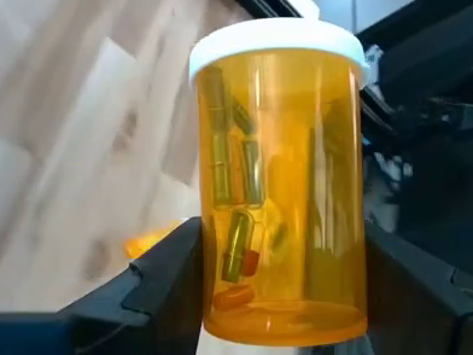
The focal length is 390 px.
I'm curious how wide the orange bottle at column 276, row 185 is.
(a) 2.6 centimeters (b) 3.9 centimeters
(b) 3.9 centimeters
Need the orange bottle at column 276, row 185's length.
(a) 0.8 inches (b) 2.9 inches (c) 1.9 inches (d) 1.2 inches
(b) 2.9 inches
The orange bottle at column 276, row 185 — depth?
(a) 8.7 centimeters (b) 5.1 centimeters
(a) 8.7 centimeters
